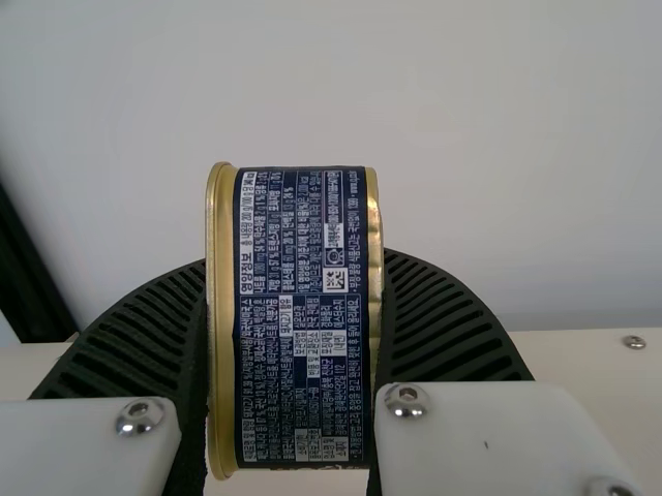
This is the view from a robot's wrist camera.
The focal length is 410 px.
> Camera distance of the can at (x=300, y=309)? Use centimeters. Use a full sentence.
The can at (x=300, y=309) has a depth from the camera of 10.1 cm.
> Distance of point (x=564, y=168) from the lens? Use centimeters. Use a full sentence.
Point (x=564, y=168) appears at a camera distance of 30.9 cm.
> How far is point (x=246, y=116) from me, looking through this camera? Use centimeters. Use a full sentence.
From the lens, point (x=246, y=116) is about 33.4 cm away.
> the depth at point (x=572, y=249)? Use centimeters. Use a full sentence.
The picture puts point (x=572, y=249) at a depth of 34.0 cm.
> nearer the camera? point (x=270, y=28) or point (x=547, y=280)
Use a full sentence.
Between point (x=547, y=280) and point (x=270, y=28), the nearer to the camera turns out to be point (x=270, y=28).
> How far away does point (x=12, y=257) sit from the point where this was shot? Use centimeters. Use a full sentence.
Along the camera's viewing axis, point (x=12, y=257) is 40.9 cm out.
